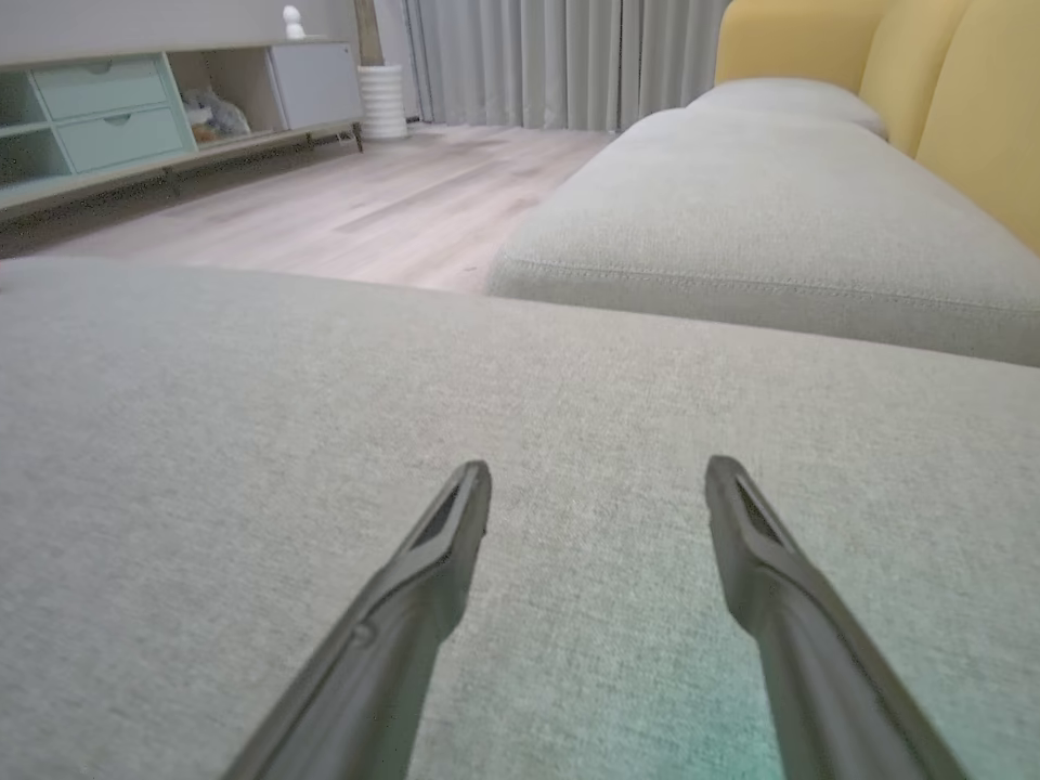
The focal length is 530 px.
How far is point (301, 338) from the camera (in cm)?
26.1
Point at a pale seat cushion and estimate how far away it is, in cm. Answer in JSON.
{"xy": [732, 220], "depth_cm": 51.0}
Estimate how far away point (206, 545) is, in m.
0.151
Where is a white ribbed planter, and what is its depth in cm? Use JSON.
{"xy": [380, 77], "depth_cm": 280.0}
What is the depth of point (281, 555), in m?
0.148
